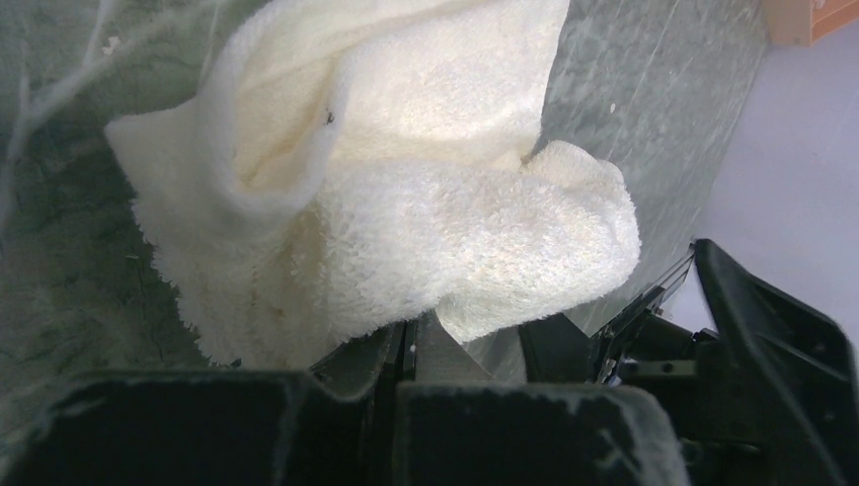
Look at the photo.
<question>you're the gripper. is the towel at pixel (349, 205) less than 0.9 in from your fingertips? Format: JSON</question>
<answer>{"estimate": false}</answer>
